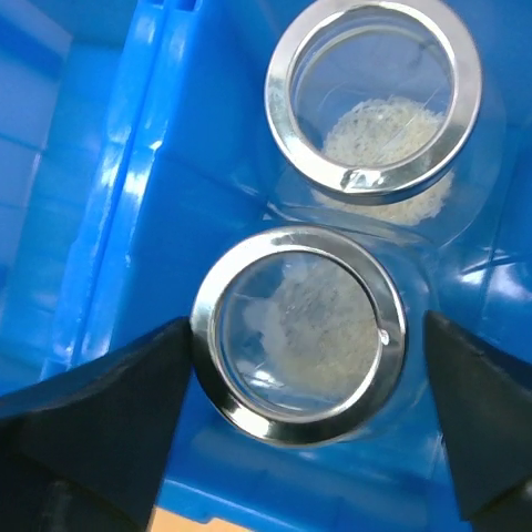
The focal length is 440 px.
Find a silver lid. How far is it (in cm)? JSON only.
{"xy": [384, 30], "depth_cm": 13.6}
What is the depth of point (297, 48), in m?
0.14
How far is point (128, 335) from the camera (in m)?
0.15
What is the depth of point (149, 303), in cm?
15.7
